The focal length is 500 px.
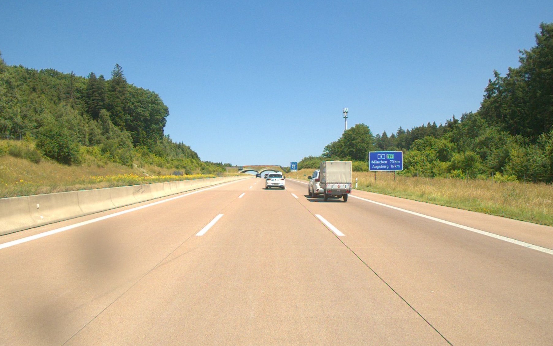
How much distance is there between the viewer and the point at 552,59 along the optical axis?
75.1 metres

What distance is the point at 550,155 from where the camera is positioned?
51.0 m

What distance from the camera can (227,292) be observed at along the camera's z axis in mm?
6390

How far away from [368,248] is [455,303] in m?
4.25

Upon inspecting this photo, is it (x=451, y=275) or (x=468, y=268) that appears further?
(x=468, y=268)

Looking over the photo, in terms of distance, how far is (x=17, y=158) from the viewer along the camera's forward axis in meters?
71.8

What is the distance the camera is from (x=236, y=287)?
6.70 metres

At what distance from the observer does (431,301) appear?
6.07 meters

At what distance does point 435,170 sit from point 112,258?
6520cm

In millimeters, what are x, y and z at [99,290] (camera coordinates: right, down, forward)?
(-2334, 1468, 6567)

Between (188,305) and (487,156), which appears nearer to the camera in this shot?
(188,305)

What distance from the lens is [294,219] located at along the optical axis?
1646 centimetres

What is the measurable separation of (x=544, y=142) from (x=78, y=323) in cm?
6136

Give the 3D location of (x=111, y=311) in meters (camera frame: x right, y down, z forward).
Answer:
(-1.83, 1.46, 5.53)

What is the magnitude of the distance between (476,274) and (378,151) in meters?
45.0

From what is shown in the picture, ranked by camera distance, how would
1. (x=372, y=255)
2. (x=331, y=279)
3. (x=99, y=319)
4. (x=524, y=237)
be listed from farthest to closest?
(x=524, y=237)
(x=372, y=255)
(x=331, y=279)
(x=99, y=319)

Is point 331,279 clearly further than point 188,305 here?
Yes

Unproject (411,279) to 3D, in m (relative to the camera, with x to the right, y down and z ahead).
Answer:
(1.96, 1.48, 7.21)

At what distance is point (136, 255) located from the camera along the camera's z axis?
9.33m

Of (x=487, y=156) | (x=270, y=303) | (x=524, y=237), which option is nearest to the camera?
(x=270, y=303)

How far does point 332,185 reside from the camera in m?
24.6

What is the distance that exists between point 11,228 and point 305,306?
367 inches

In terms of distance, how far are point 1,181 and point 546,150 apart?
5847 cm
